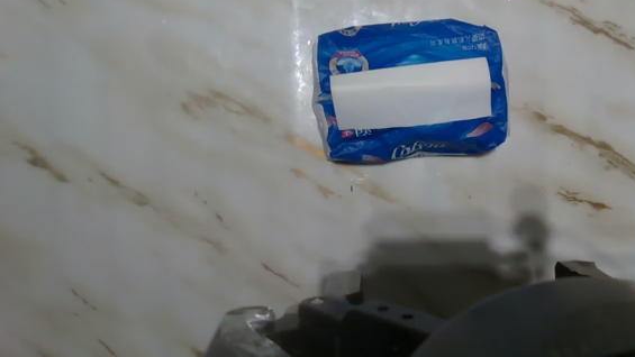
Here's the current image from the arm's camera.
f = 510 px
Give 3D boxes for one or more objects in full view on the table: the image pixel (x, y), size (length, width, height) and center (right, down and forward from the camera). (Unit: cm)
blue tissue packet: [373, 46]; [14.3, 10.6, 4.5]; [7.1, -6.9, 39.4] cm

